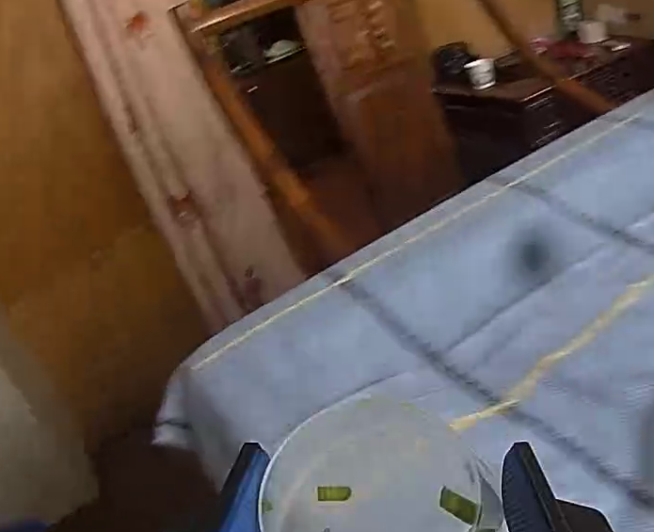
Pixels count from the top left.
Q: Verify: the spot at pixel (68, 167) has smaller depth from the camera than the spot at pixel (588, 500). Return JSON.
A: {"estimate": false}
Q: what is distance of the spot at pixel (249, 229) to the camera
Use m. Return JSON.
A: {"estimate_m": 1.81}
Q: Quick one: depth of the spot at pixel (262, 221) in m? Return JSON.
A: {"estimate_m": 1.85}
